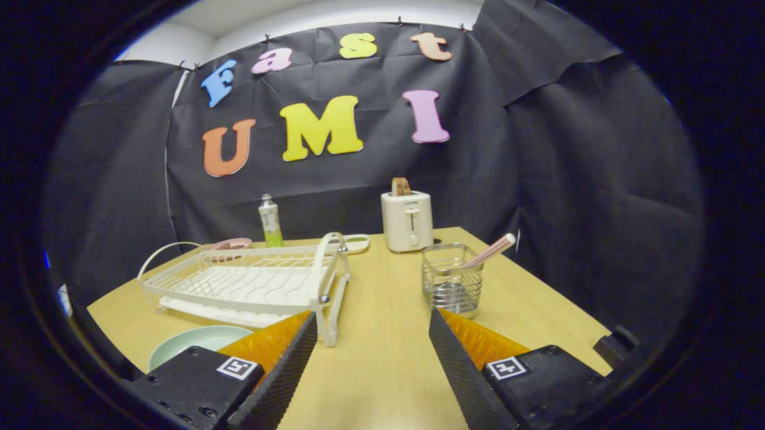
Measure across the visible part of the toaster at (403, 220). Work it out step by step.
Real span ~ 12.9 cm
Endpoints: (383, 222), (432, 219)
Span in pixels = sqrt((432 - 383)**2 + (222 - 219)**2) = 49 px
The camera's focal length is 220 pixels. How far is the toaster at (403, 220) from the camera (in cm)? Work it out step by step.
Distance from the camera = focal length * real span / span in pixels = 220 * 12.9 / 49 = 57.9 cm
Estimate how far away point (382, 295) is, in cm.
38.3
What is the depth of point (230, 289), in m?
0.39
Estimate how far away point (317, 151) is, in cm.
84.8
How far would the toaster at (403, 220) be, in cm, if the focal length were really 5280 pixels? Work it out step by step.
Distance from the camera = focal length * real span / span in pixels = 5280 * 12.9 / 49 = 1390.0 cm
